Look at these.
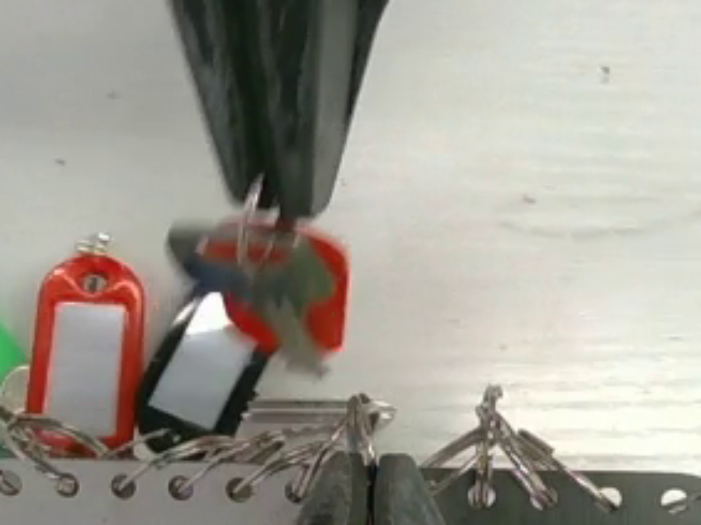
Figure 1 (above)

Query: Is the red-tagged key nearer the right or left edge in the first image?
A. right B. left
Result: B. left
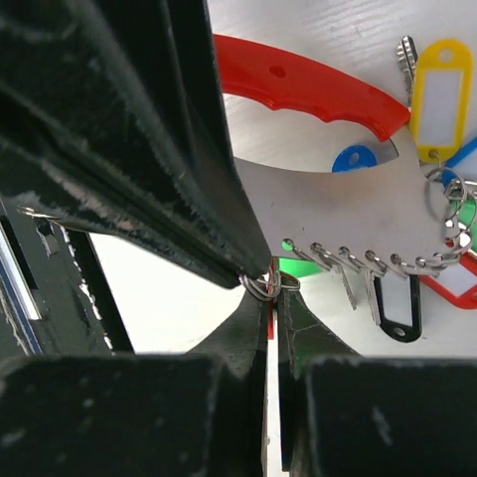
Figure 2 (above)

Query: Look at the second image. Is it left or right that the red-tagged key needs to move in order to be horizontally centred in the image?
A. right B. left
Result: B. left
